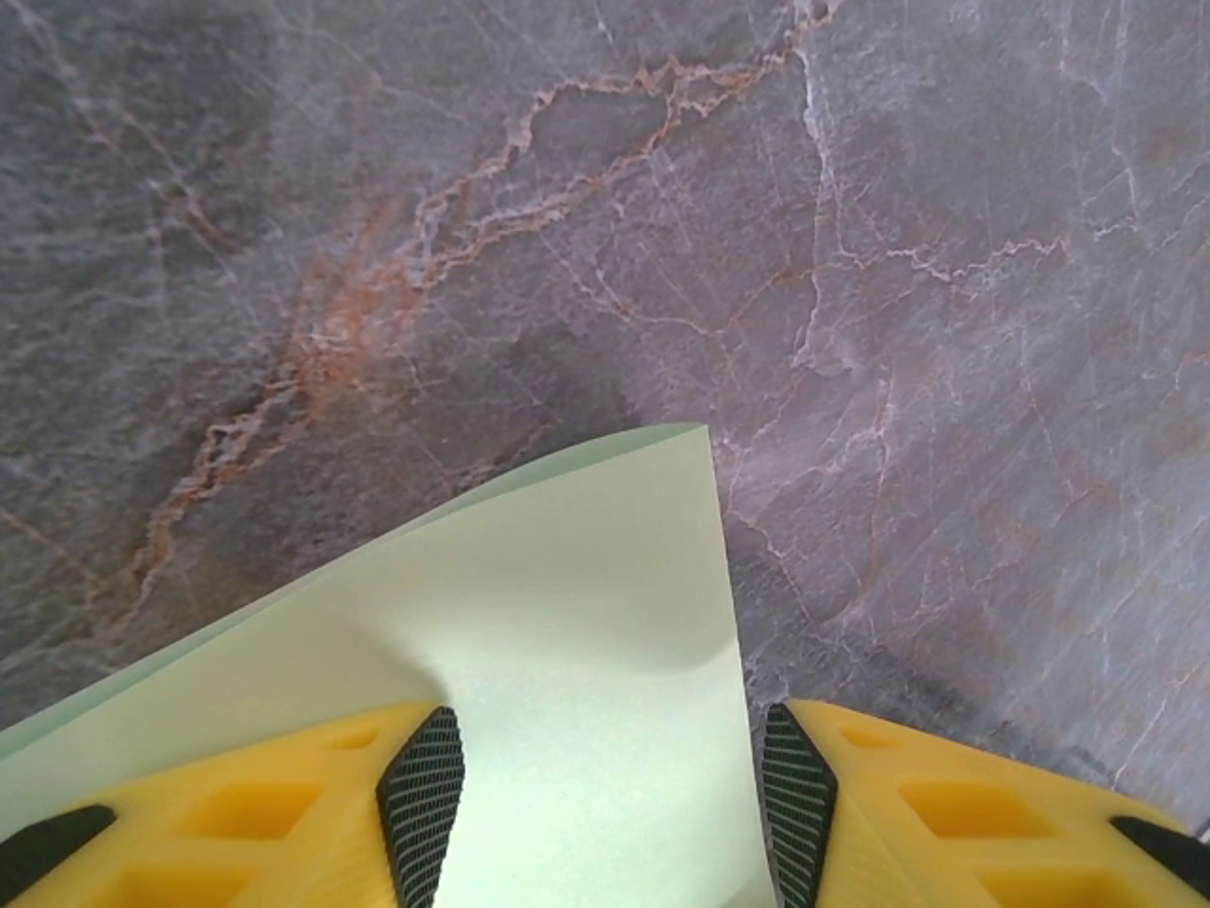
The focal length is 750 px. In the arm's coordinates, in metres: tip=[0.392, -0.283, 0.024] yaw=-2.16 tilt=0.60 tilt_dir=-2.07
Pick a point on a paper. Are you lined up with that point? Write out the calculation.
Paper: pixel (568, 606)
Where the gripper would land, going straight down: (571, 695)
Error right in the picture ≈ 0.000 m
Error up in the picture ≈ 0.014 m
Picture right, in the arm's axes = (cos(yaw), sin(yaw)) = (cos(-2.16), sin(-2.16)) = (-0.556, -0.831)
Picture up, in the arm's axes = (-sin(yaw), cos(yaw)) = (0.831, -0.556)
Move = error right * picture right + error up * picture up = 0.000 * (-0.556, -0.831) + 0.014 * (0.831, -0.556) = (0.012, -0.008) m
Target = tip + move = (0.392, -0.283) + (0.012, -0.008) = (0.404, -0.291) m
Distance to move = sqrt(0.012^2 + (-0.008)^2) = 0.014 m
Lined up (within 0.02 m)? 0.014 < 0.02, so yes
